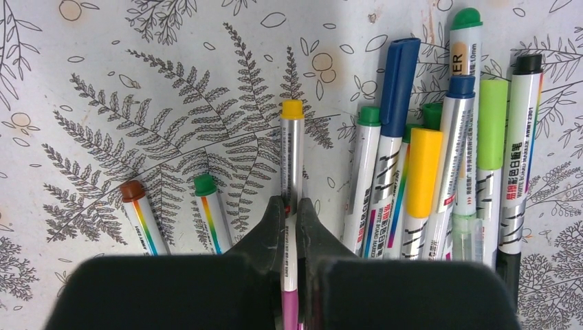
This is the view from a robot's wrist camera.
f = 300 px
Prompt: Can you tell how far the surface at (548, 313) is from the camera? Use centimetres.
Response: 18.3 cm or so.

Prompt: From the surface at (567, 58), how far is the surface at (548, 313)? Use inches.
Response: I get 6.0 in.

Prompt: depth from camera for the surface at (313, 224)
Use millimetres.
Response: Its depth is about 105 mm.

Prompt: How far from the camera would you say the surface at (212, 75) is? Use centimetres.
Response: Looks like 13.0 cm.

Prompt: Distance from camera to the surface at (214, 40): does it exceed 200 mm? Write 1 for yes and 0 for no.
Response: 0

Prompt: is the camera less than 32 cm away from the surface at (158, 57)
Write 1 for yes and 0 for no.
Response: 1

